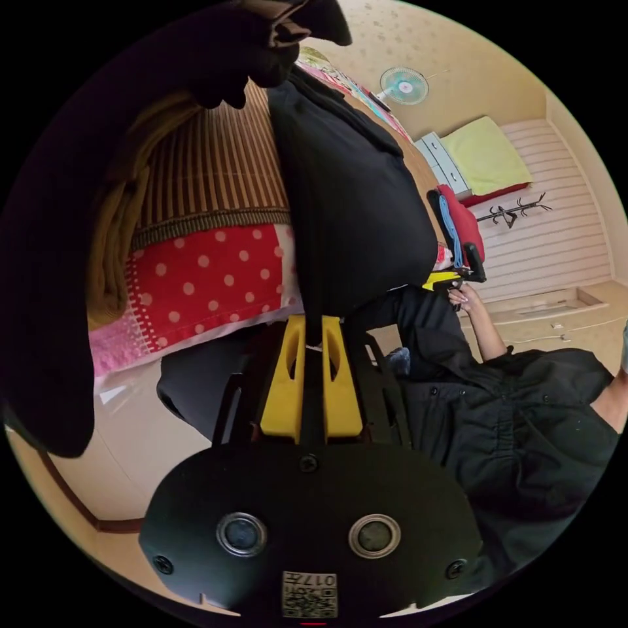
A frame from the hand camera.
how far away is pixel (195, 402) from the camera in this shot
Use centimetres. Round it.
Answer: 16 cm
how far away is pixel (239, 296) from the camera in this shot
Use centimetres. Round it.
Answer: 14 cm
how far away is pixel (183, 375) from the camera in this shot
Use centimetres. Round it.
Answer: 16 cm
how far away is pixel (218, 243) from the camera in this shot
Use centimetres. Round it.
Answer: 12 cm
how far away is pixel (169, 303) from the camera in this shot
Use centimetres. Round it.
Answer: 11 cm
